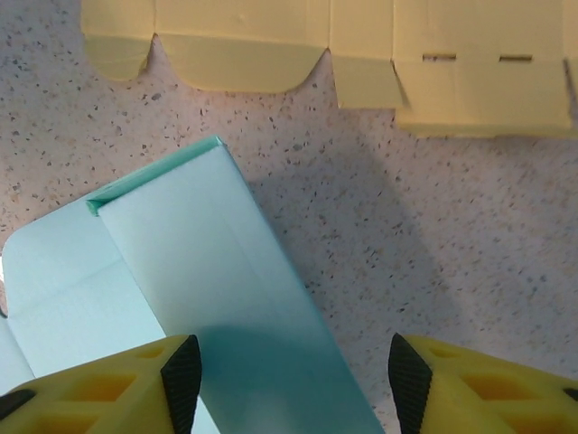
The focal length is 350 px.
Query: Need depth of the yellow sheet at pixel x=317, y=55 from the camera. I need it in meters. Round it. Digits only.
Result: 0.21
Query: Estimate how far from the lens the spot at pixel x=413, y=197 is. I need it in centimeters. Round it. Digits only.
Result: 21
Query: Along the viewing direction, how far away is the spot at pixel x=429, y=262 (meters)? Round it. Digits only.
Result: 0.21
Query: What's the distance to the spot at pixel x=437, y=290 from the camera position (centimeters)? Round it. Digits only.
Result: 21
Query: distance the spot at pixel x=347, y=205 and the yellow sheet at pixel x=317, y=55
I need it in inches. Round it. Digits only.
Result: 4
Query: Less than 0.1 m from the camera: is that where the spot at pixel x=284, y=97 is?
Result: No.
